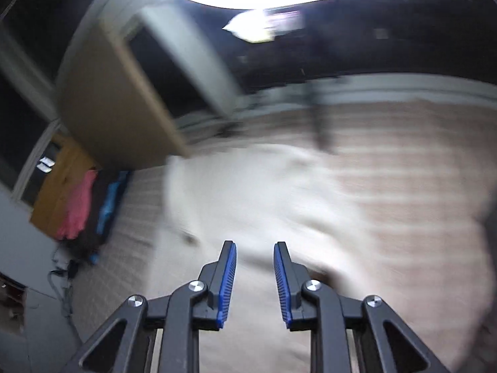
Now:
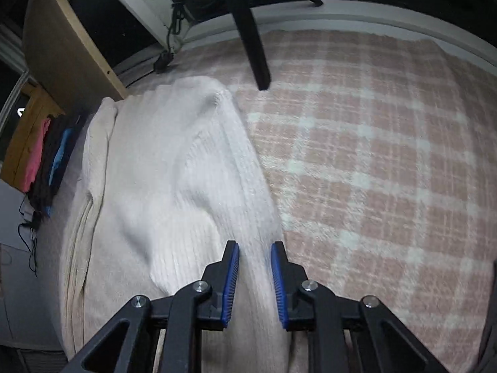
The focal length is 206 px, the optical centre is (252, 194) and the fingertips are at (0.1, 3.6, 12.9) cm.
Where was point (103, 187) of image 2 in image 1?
[203, 230]
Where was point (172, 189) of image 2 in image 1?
[288, 224]
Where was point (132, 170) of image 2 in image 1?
[231, 214]
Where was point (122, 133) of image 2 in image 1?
[206, 186]
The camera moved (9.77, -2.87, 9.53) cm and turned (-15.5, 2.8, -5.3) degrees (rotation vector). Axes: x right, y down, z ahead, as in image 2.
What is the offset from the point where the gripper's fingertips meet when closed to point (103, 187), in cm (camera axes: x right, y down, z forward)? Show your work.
In image 1: (203, 230)
Lens distortion: too large to triangulate
Estimated depth ≈ 22.8 cm
Right of the camera ≈ -20.4 cm
Down from the camera ≈ -0.9 cm
Offset = (right, down, depth) − fingertips = (-20.4, -0.9, 22.8) − (0.1, 3.6, 12.9) = (-20.5, -4.5, 9.9) cm
Between the fingers? no
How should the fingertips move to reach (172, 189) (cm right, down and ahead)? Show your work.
In image 1: (288, 224)
Lens distortion: small
Corrected for the turn = (288, 224) rotated by (15.5, -2.8, 5.3) degrees = (277, 171)
Shift in x = 277 − 172 = 105 px
Pixels from centre = 277 − 252 = 25 px
Depth = (focal length × move right − pixels from centre × move ahead) ÷ shift = (206 × 9.77 − 25 × 9.53) ÷ 105 = (2012.62 − 238.25) ÷ 105 = 1774.37 ÷ 105 = 16.9 cm
Right of the camera ≈ -6.9 cm
Down from the camera ≈ -0.4 cm
Offset = (right, down, depth) − fingertips = (-6.9, -0.4, 16.9) − (0.1, 3.6, 12.9) = (-7.0, -4.0, 4.0) cm
Between the fingers? no
